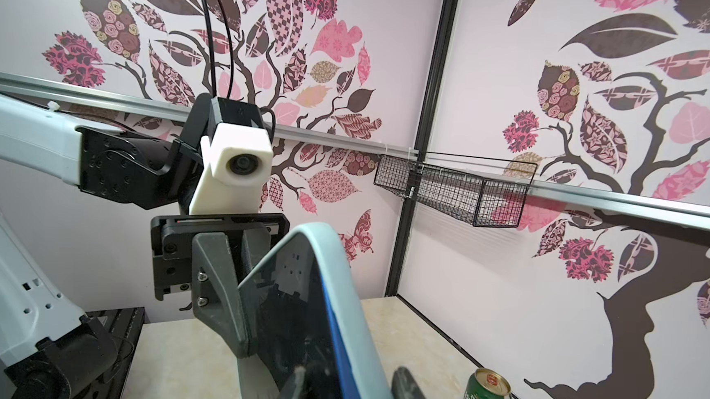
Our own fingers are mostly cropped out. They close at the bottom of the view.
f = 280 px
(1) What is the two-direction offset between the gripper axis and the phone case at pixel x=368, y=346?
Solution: About 0.7cm right and 2.4cm up.
